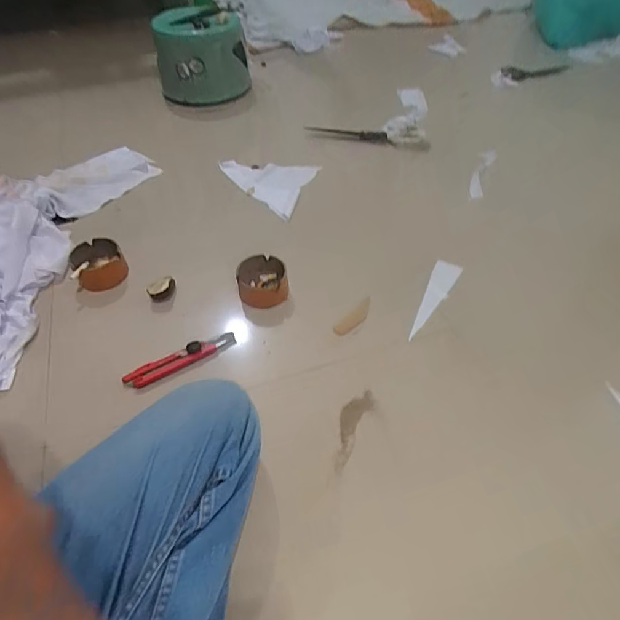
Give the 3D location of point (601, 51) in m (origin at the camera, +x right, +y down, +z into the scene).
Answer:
(1.021, -0.905, 1.568)

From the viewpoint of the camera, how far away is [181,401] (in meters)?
0.479

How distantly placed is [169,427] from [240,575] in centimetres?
17.6

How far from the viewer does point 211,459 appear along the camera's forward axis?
1.468ft

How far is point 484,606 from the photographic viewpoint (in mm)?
509

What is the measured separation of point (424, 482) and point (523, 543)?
13.1 centimetres

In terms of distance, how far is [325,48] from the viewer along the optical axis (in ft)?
5.300

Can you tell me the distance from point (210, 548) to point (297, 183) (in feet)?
2.514

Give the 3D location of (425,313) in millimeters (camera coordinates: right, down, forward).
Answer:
(190, 7, 736)

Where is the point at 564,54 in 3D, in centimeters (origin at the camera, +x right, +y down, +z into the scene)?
(91.0, -91.4, 160.0)

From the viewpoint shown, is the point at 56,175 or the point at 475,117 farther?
the point at 475,117

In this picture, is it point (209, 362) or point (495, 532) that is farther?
point (209, 362)

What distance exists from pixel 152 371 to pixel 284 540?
11.75 inches

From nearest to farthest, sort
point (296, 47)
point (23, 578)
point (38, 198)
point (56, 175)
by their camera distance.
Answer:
point (23, 578), point (38, 198), point (56, 175), point (296, 47)

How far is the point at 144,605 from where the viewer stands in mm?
382

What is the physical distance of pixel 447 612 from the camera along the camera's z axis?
50.1 centimetres

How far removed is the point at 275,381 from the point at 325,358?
84mm

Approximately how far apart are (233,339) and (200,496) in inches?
11.45

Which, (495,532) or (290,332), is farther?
(290,332)

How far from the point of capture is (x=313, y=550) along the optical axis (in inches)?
20.13

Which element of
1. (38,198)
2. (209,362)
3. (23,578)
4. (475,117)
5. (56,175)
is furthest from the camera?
(475,117)

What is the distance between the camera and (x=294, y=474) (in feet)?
1.812

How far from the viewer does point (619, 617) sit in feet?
1.621
